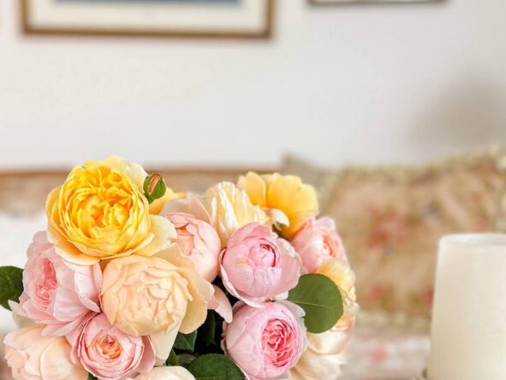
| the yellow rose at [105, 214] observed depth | 798 mm |
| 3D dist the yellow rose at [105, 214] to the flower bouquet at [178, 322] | 103 mm |
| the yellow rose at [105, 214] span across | 98 mm |
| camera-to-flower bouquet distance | 801 mm |
